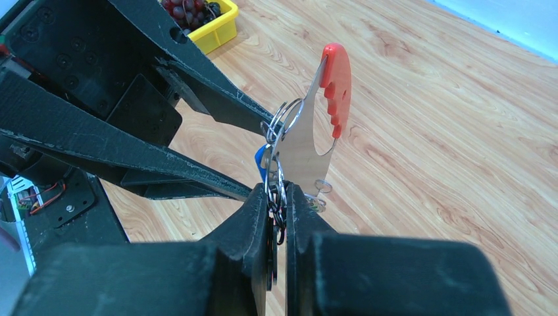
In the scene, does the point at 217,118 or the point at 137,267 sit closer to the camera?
the point at 137,267

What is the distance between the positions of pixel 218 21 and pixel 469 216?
51.1cm

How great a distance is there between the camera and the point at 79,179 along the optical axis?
453 mm

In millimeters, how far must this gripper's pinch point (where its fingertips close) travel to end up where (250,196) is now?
31

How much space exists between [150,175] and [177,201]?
0.934 ft

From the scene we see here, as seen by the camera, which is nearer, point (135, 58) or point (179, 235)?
point (135, 58)

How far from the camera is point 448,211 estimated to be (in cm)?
37.3

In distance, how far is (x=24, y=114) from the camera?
0.341ft

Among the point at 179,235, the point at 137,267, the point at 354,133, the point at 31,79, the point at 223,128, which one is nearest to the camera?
the point at 137,267

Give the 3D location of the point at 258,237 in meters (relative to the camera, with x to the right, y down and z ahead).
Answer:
(-0.005, 0.023, 0.078)

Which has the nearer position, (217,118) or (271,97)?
(217,118)

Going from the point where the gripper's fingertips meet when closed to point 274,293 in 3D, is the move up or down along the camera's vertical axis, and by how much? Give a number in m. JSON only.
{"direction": "down", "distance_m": 0.020}

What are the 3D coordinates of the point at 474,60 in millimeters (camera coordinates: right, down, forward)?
(348, -167, 489)

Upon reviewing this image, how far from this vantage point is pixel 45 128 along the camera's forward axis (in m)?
0.11

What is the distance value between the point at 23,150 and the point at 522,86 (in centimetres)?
75.5

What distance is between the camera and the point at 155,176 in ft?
0.51

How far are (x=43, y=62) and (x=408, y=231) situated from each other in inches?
15.48

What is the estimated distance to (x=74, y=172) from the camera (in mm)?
460

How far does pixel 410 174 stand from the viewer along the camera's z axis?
0.40 meters

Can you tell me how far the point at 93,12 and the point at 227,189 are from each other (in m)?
0.10

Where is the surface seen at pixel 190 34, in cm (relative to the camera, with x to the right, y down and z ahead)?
(-15.5, -22.0, 50.8)

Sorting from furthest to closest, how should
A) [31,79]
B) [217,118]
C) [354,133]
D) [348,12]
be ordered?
1. [348,12]
2. [354,133]
3. [217,118]
4. [31,79]

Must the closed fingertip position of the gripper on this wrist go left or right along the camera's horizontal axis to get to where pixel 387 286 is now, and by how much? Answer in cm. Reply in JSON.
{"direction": "right", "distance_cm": 1.8}

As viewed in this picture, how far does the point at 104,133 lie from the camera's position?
12.3 cm

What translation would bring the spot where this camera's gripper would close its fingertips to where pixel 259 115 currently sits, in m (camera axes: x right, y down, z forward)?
(-0.003, -0.041, 0.007)

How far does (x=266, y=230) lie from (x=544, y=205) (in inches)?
17.71

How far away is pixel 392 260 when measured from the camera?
3.2 centimetres
